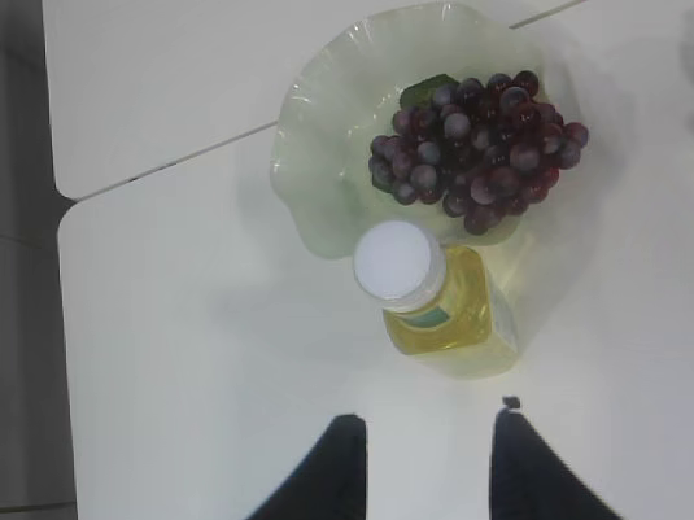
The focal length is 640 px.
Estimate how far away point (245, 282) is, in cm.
54.8
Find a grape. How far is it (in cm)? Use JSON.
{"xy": [526, 78], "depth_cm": 43.4}
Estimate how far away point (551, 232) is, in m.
0.480
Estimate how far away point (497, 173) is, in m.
0.396
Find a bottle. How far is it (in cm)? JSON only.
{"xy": [448, 318], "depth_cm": 33.0}
